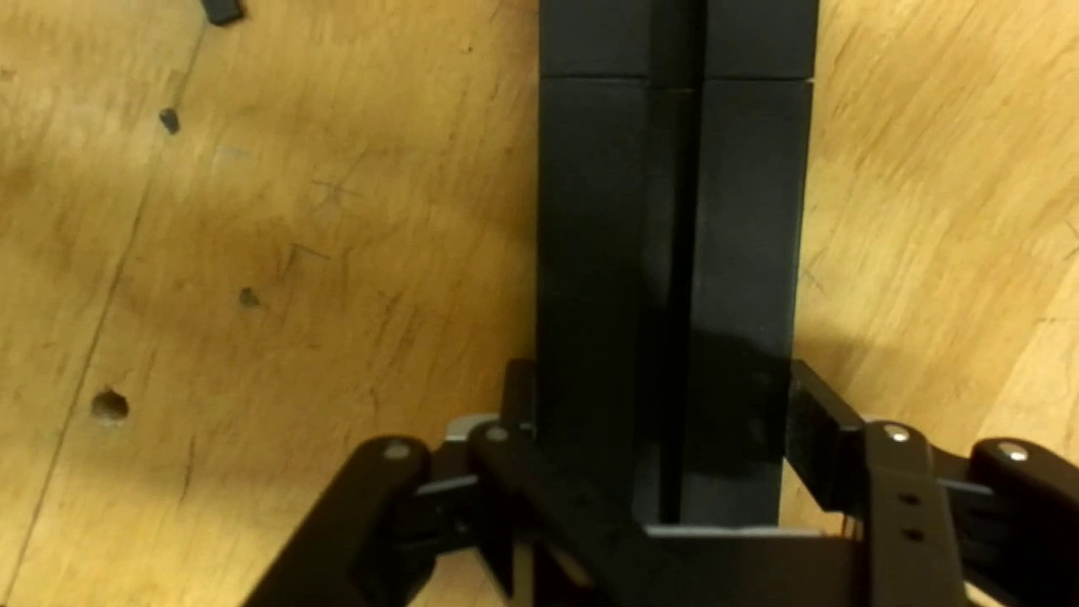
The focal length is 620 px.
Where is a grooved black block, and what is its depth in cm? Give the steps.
Position in the image: (754, 110)
Endpoints: (691, 299), (793, 305)
Span in the image = sqrt((793 - 691)^2 + (305 - 299)^2) = 102 px
Real span: about 2.5 cm
Distance = focal length * real span / span in the image = 620 * 2.5 / 102 = 15.2 cm
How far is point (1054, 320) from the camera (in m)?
0.169
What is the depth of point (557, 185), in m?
0.147
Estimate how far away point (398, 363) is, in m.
0.166
